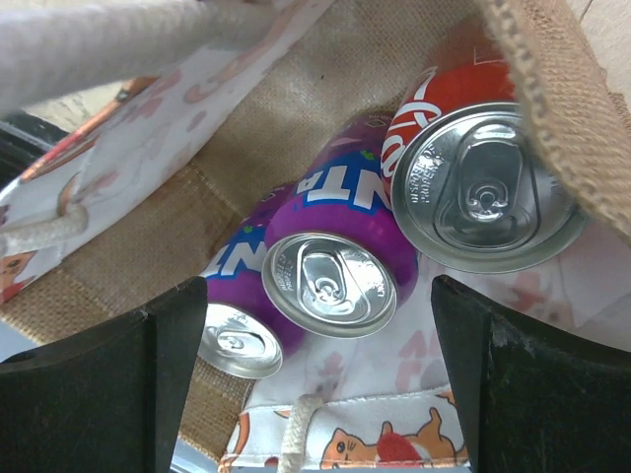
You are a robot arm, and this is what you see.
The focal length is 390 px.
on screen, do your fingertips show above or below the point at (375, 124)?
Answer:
below
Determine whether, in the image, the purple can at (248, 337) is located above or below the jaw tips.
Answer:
below
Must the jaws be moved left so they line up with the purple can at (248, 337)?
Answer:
yes
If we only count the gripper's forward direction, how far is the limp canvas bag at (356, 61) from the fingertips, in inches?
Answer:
4.8
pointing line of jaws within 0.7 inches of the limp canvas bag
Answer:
no
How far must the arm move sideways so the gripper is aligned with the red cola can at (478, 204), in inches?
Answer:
1.8 right
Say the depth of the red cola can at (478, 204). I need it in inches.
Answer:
4.2
